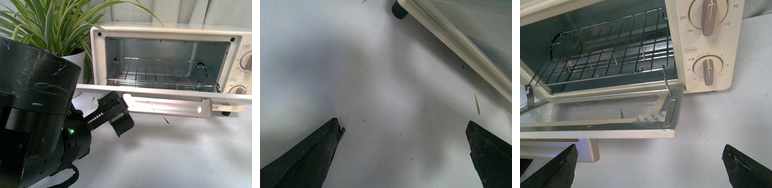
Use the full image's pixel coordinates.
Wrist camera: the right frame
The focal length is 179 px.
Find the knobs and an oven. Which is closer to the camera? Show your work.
Knobs: at (707, 15), depth ~ 16.8 cm
Oven: at (675, 26), depth ~ 19.6 cm
Compare the depths: 16.8 < 19.6
Closer to the camera: knobs
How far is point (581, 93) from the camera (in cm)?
33.1
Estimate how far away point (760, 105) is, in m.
0.26
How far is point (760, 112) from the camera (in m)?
0.26
